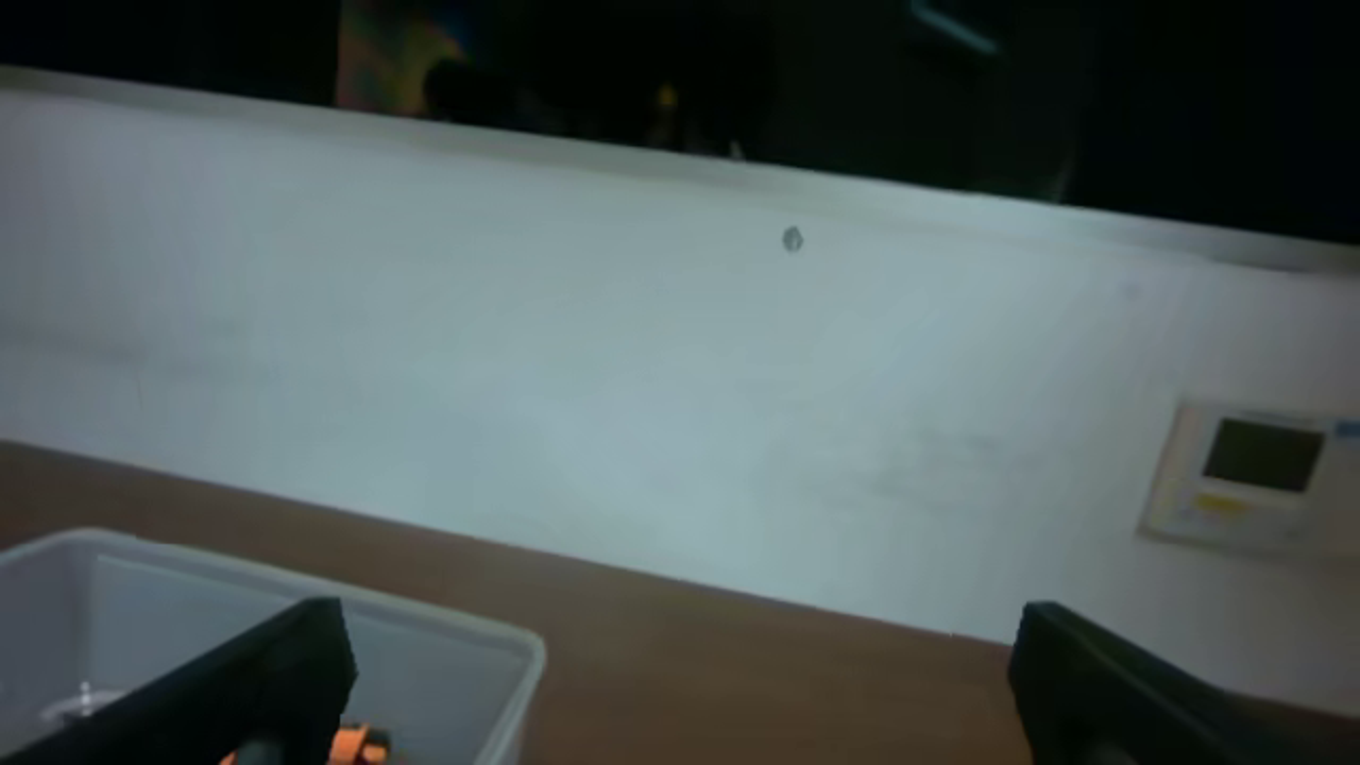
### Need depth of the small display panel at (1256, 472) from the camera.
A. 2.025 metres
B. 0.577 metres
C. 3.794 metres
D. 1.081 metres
B. 0.577 metres

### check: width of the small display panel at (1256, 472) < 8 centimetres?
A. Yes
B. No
A. Yes

